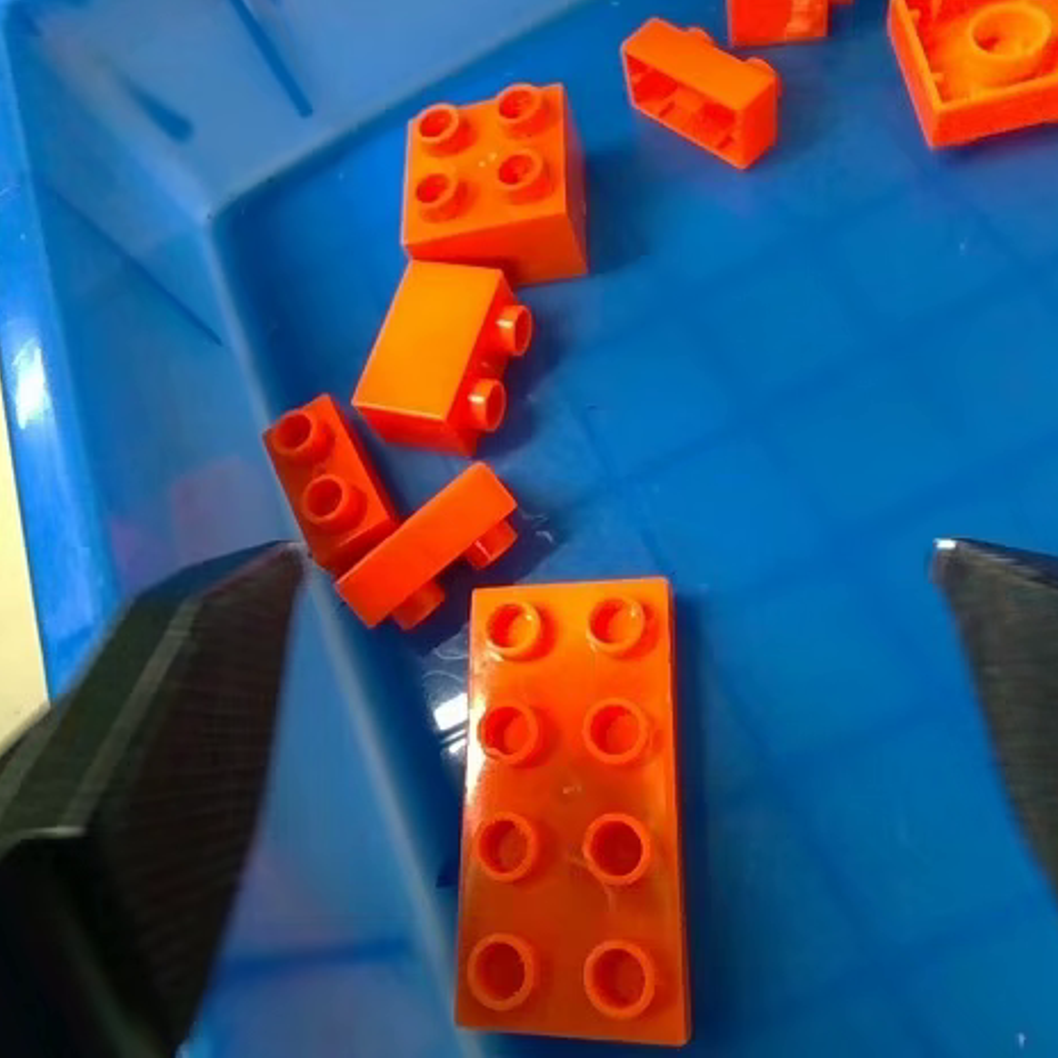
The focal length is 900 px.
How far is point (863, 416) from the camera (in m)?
0.15
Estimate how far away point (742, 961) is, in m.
0.12
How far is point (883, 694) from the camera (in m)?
0.13
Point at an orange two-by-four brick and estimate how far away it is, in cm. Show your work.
Location: (573, 926)
Opposite edges: (464, 811), (678, 811)
Size in pixels = 678 − 464 = 214 px
Physical size ≈ 3.0 cm
Depth = focal length × physical size ÷ size in pixels = 900 × 3.0 ÷ 214 = 12.6 cm
